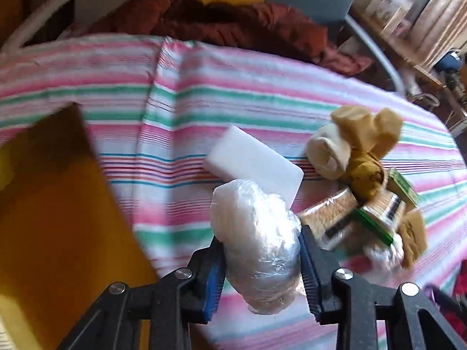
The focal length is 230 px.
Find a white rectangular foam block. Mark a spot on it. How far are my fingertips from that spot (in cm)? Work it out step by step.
Where the fingertips would meet: at (262, 230), depth ≈ 13.1 cm
White rectangular foam block: at (238, 155), depth ≈ 22.2 cm
Forward = object depth - fingertip depth = 22.2 - 13.1 = 9.1 cm
Right of the fingertips ≈ -2.4 cm
Down from the fingertips ≈ -5.0 cm
Straight-line distance = sqrt(forward^2 + right^2 + down^2) = sqrt(9.1^2 + (-2.4)^2 + (-5.0)^2) = 10.7 cm
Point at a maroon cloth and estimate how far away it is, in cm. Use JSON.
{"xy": [279, 29], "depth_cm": 42.9}
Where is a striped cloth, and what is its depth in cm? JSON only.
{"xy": [157, 100], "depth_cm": 24.5}
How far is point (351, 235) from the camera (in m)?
0.247
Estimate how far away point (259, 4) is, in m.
0.422
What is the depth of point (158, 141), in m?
0.225
